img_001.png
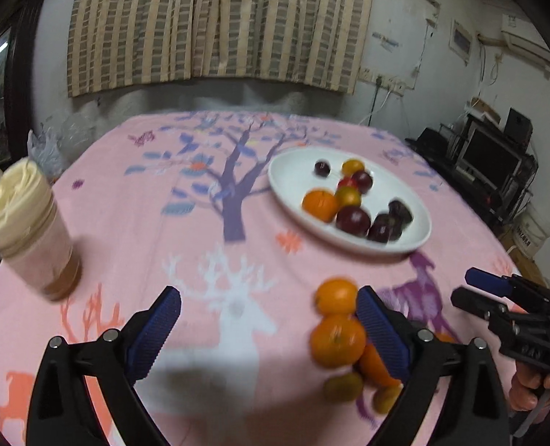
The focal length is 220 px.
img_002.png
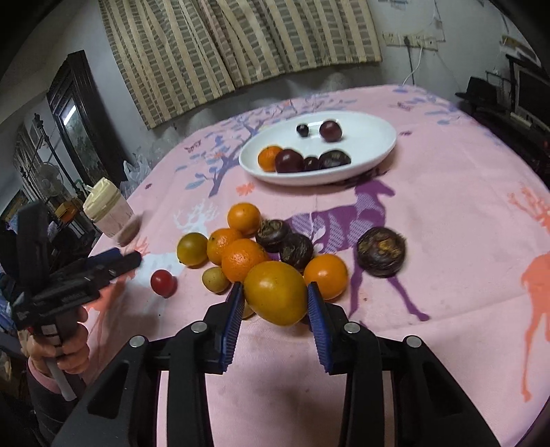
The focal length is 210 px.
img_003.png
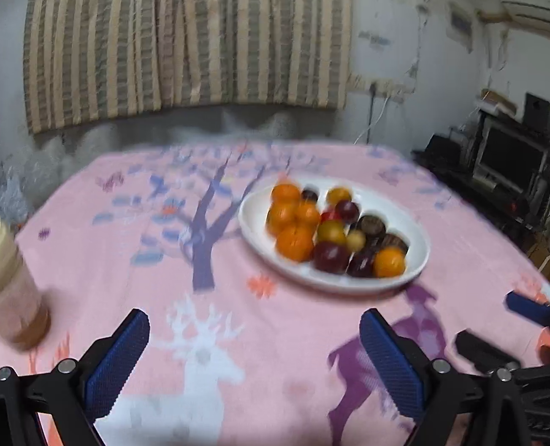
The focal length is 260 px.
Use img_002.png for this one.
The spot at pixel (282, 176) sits 0.240 meters from the camera.
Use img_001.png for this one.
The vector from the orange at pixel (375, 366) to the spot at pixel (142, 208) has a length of 0.294 meters.
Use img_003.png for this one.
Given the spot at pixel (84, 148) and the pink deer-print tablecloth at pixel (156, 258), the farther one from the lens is the spot at pixel (84, 148).
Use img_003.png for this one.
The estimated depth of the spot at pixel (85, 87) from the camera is 0.775 meters.
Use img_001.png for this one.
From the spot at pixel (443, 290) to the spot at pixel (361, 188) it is 0.197 meters.
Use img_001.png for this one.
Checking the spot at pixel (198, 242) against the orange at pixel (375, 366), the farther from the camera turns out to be the spot at pixel (198, 242).
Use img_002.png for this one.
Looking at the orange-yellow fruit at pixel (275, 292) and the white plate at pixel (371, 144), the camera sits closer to the orange-yellow fruit.
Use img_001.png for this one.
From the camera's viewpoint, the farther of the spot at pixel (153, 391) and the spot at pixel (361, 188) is the spot at pixel (361, 188).
